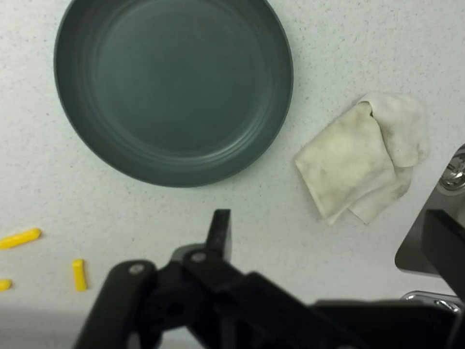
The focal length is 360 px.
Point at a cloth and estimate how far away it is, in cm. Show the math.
Location: (357, 160)
Opposite edges: (315, 202), (424, 110)
Size in pixels = sqrt((424 - 315)^2 + (202 - 110)^2) = 143 px
Actual size: about 18.8 cm
Distance = focal length * actual size / size in pixels = 360 * 18.8 / 143 = 47.3 cm
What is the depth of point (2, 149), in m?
0.426
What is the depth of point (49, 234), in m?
0.491
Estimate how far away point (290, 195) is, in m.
0.519
